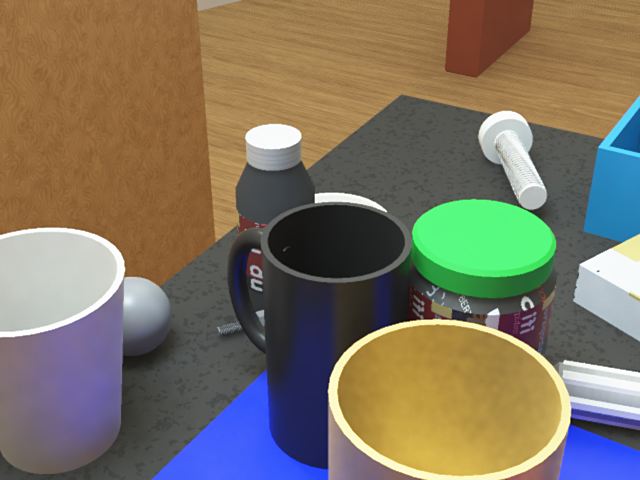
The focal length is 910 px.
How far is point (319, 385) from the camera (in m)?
0.399
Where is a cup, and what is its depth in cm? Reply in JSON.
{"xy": [63, 358], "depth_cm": 38.3}
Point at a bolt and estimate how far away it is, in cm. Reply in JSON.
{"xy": [510, 149], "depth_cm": 64.7}
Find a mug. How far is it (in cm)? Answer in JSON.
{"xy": [318, 306], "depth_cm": 37.6}
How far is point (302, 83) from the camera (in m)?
2.779
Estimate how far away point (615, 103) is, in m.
2.644
